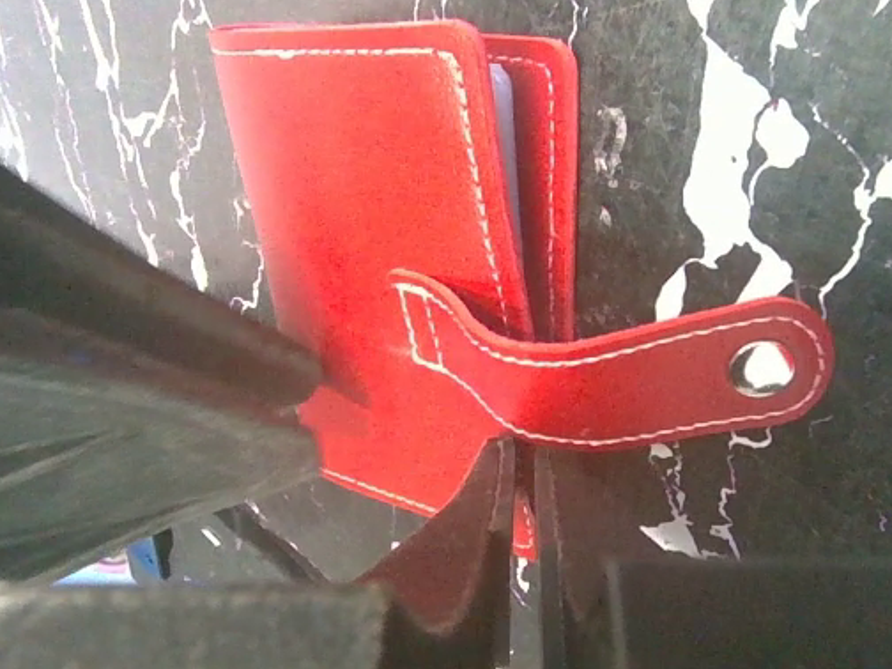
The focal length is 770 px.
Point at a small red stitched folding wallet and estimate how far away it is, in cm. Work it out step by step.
Location: (404, 124)
Endpoints: (480, 35), (583, 449)
Apparent size = sqrt((583 - 480)^2 + (449 - 35)^2) = 427 px
Actual size: about 6.7 cm
Distance = focal length * actual size / apparent size = 770 * 6.7 / 427 = 12.1 cm
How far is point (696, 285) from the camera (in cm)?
12.3
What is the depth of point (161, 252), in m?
0.251
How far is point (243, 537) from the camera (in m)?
0.309
